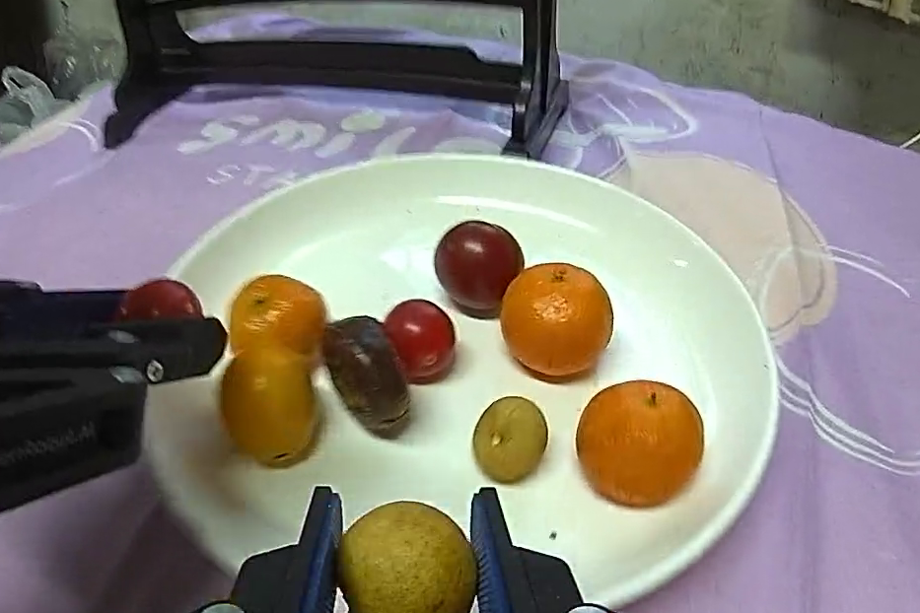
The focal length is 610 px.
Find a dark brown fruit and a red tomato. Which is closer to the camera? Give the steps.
Dark brown fruit: pixel (362, 363), depth ≈ 20.1 cm
Red tomato: pixel (416, 327), depth ≈ 22.8 cm
Compare the depths: 20.1 < 22.8
Closer: dark brown fruit
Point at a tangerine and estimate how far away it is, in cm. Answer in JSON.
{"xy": [641, 430], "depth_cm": 18.2}
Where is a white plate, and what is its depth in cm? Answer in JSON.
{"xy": [356, 230], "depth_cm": 30.8}
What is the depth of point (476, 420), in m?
0.229
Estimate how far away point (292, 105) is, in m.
0.444
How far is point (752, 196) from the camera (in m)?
0.311
